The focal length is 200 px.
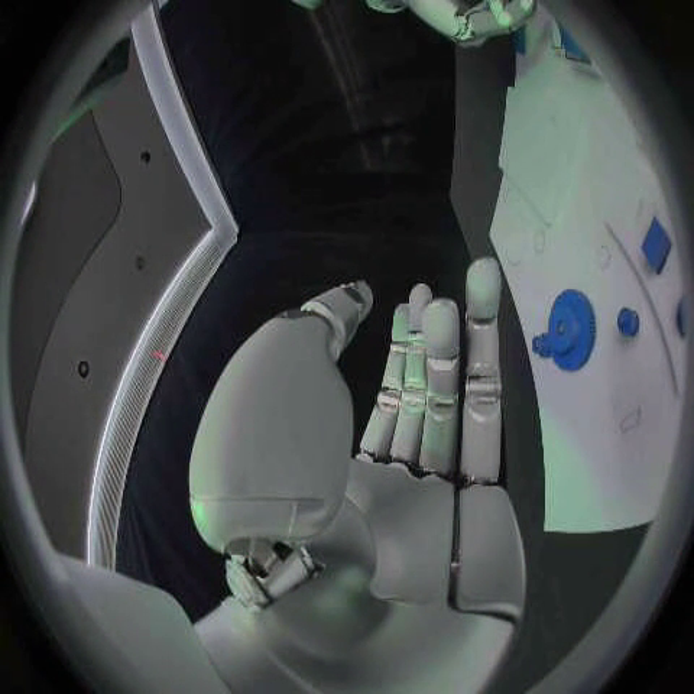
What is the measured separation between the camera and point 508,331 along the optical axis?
0.855 ft

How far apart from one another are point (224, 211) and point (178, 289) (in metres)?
0.586

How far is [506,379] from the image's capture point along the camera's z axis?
0.261 m

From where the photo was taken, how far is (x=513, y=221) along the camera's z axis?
0.210 m

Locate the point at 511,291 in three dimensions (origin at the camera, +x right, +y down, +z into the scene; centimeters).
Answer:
(25.5, -7.2, 24.3)

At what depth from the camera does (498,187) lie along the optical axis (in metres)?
0.239

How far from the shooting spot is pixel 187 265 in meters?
0.970

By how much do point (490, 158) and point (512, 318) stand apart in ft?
0.795

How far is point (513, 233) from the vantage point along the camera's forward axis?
0.215 meters

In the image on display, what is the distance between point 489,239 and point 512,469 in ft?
1.085

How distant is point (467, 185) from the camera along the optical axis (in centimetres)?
36.5

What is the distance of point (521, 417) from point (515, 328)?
0.345ft

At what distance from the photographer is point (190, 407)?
706 mm

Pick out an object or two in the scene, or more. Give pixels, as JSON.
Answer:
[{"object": "gear", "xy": [571, 320]}]

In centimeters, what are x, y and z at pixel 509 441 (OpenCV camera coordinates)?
(24.6, 11.5, 23.0)

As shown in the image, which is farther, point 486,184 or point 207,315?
point 207,315

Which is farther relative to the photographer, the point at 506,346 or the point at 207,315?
the point at 207,315
